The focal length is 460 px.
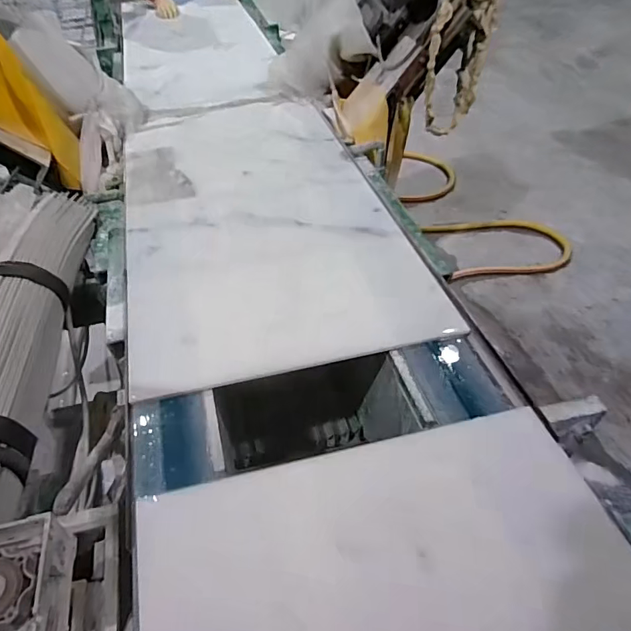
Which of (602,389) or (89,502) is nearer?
(89,502)

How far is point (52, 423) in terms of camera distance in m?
1.12

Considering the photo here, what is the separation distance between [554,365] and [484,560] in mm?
1405

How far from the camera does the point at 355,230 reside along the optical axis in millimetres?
1054

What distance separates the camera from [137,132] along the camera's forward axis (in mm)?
1423

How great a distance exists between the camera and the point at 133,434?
689mm

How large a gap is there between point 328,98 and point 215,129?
15.04 inches

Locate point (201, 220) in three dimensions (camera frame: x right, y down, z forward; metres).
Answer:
(-0.275, -0.218, 1.093)

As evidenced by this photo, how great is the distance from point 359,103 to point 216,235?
2.490ft

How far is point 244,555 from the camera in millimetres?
548

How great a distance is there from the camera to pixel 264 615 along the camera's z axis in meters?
0.51

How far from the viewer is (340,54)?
149.1 centimetres

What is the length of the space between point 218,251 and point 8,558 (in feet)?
2.24

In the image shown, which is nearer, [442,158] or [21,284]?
[21,284]

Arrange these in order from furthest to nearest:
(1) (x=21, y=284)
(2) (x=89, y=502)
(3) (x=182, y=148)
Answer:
(3) (x=182, y=148) → (1) (x=21, y=284) → (2) (x=89, y=502)

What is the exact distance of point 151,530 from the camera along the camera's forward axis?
569mm

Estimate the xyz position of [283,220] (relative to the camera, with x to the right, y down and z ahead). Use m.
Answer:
(-0.082, -0.214, 1.089)

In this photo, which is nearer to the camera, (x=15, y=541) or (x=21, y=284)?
(x=15, y=541)

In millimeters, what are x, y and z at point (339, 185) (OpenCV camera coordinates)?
(50, -311, 1176)

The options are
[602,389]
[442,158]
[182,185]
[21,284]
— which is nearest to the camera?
[21,284]

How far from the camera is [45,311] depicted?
976 mm

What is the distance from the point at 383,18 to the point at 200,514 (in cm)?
150.9

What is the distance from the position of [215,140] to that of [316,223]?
1.710ft
